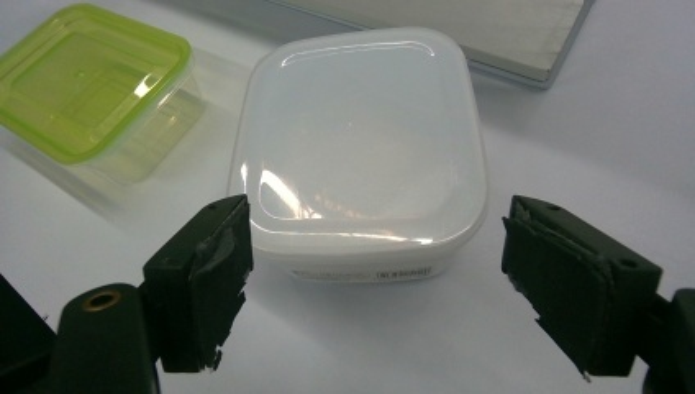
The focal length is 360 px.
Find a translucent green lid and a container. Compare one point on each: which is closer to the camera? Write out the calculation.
Translucent green lid: pixel (87, 69), depth ≈ 24.6 cm
Container: pixel (358, 163), depth ≈ 15.6 cm
Depths: 15.6 < 24.6
Answer: container
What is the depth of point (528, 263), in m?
0.09
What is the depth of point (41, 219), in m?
0.25
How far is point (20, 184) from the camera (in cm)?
26.9
